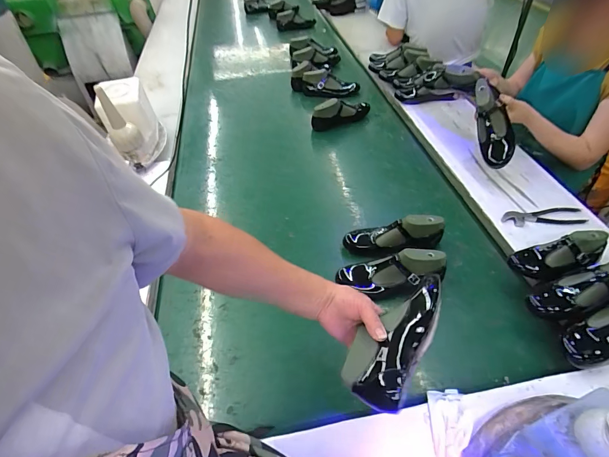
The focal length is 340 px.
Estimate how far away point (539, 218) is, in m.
0.848
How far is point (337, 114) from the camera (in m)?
1.252
